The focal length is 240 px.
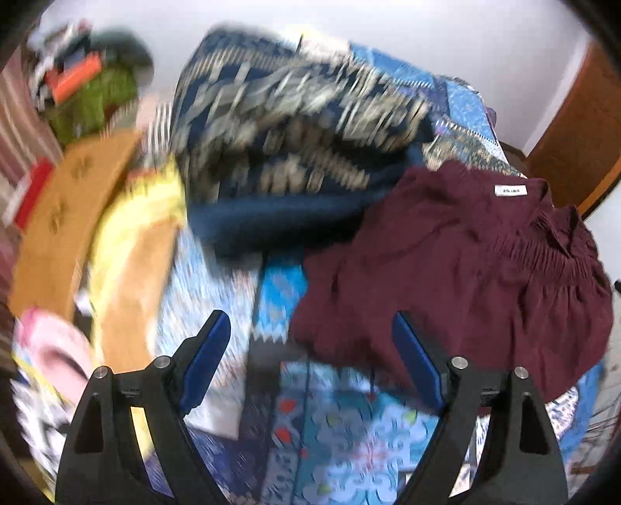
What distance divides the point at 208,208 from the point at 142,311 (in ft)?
0.44

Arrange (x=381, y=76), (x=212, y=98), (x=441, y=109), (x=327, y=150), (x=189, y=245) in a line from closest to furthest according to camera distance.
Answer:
1. (x=212, y=98)
2. (x=327, y=150)
3. (x=381, y=76)
4. (x=189, y=245)
5. (x=441, y=109)

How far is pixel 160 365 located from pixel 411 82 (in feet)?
2.26

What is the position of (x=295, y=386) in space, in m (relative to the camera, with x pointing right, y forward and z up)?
(-0.015, 0.206, -0.131)

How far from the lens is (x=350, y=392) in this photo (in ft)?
0.66

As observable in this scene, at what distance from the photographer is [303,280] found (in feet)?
0.86

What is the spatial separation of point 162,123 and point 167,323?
684mm

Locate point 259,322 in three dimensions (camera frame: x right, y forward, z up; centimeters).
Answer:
(-5.2, 23.1, -7.1)

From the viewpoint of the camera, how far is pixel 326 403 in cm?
19.6

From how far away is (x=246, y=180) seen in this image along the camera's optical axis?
150 mm

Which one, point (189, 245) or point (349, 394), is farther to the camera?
point (189, 245)

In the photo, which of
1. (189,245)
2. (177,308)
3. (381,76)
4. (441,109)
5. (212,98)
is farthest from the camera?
(441,109)

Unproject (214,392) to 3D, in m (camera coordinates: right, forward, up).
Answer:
(-0.099, 0.200, -0.143)

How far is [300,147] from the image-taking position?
0.14 meters

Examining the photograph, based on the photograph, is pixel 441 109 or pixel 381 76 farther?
pixel 441 109

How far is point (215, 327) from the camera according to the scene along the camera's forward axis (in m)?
0.09

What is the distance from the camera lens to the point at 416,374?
0.08 m

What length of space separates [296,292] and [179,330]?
13.1cm

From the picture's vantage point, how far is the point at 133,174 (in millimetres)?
436

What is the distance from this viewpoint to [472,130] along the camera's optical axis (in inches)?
18.85

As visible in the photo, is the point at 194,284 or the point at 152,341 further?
the point at 194,284

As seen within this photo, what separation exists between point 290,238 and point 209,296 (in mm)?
108

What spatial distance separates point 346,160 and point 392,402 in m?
0.22
